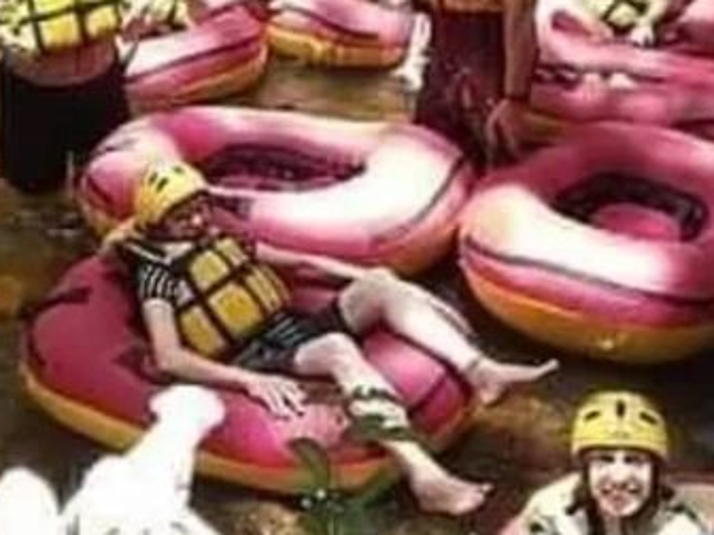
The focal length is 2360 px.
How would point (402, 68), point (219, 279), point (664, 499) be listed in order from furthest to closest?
1. point (402, 68)
2. point (219, 279)
3. point (664, 499)

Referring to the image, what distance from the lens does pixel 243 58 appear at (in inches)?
327

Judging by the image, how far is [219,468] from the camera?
540 cm

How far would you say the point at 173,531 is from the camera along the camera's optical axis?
4166mm

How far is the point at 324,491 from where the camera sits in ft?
7.46

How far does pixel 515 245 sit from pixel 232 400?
1140mm

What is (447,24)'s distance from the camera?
6.82 metres

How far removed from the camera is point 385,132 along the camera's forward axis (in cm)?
688

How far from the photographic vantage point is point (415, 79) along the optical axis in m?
8.52

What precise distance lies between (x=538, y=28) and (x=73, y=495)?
2.94m

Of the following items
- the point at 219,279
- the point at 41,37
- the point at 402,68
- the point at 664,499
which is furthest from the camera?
the point at 402,68

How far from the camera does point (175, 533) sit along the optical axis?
4.13 m

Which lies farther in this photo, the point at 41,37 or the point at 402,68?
the point at 402,68

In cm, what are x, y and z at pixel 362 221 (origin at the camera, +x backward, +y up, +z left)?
(-644, 12, -1)

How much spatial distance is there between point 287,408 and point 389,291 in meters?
0.53

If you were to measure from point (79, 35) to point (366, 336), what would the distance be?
5.03 ft

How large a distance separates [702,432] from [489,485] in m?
0.67

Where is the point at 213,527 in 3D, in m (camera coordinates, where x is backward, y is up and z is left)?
(-5.30, -0.58, 0.32)

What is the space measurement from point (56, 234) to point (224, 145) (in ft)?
2.01

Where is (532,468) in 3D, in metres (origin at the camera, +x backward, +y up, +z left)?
(-5.72, -0.49, -0.42)

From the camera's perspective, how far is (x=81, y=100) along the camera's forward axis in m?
6.93

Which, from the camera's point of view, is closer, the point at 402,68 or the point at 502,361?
the point at 502,361

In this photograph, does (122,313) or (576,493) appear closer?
(576,493)
